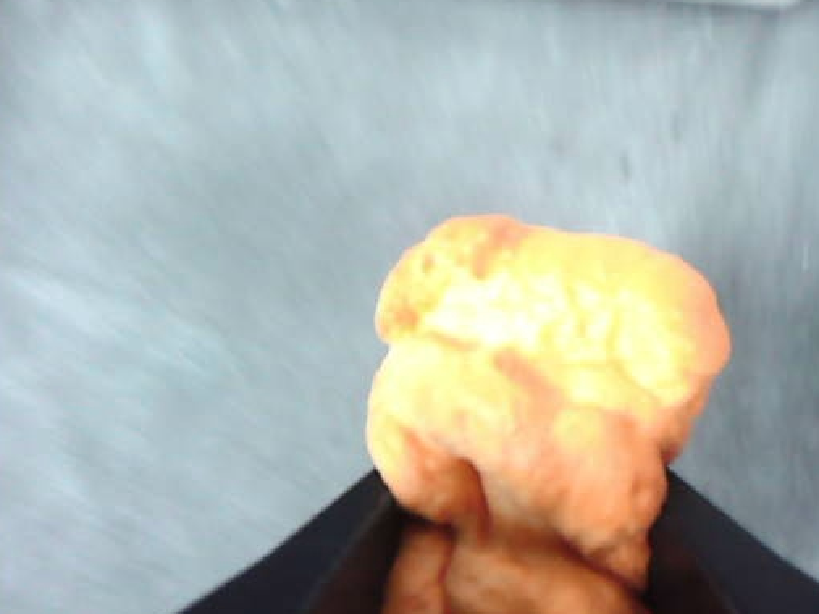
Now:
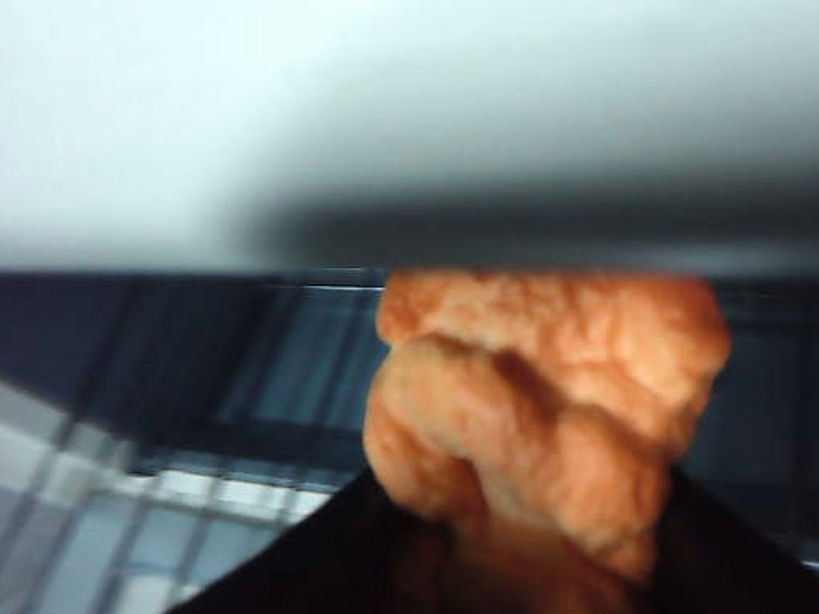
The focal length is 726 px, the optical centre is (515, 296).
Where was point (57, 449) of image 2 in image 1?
out of view
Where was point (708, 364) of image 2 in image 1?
moved
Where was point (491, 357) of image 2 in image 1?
moved
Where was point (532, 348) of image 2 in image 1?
moved
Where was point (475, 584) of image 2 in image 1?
moved
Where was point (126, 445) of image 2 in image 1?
out of view
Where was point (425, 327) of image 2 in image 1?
moved
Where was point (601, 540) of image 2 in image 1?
moved
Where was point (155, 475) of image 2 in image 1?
out of view
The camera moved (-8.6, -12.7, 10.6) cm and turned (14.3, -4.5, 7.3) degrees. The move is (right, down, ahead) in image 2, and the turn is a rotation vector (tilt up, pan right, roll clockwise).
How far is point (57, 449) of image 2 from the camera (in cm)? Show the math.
Match in image 1: out of view, so can't triangulate
Estimated depth ≈ 22.7 cm
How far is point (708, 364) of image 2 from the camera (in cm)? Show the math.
Match in image 1: it moved, so can't triangulate
Estimated depth ≈ 9.4 cm
